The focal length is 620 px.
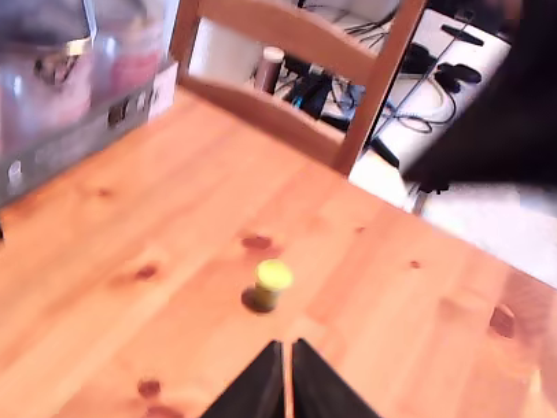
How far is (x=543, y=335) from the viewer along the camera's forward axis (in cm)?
57.1

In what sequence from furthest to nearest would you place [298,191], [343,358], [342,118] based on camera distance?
[342,118] → [298,191] → [343,358]

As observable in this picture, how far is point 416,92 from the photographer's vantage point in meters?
1.674

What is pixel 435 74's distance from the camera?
5.874 ft

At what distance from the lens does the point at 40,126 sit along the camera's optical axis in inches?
20.24

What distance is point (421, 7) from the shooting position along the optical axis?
83.5 centimetres

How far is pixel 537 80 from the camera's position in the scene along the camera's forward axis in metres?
0.214

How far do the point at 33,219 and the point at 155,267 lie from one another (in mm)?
111

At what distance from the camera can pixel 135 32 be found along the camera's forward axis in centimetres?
56.8

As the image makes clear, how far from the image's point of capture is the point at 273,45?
3.048 ft

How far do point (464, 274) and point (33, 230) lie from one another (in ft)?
1.307

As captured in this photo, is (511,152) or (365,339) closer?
(511,152)

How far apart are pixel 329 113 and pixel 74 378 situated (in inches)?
42.54

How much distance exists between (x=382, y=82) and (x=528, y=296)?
400 millimetres

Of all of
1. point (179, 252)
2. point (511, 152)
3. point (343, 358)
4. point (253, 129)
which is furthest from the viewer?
point (253, 129)

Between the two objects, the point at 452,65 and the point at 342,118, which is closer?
the point at 342,118

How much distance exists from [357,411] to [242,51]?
4.153 feet

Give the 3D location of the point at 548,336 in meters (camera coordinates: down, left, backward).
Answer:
(0.118, -0.247, -0.571)

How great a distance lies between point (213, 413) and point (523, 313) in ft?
1.802

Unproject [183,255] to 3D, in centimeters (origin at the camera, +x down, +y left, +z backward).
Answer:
(4.1, 8.3, -53.5)

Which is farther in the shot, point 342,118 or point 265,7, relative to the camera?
point 342,118

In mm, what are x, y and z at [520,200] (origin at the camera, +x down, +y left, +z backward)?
(-27, -821, -2124)

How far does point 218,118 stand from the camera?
70.4cm
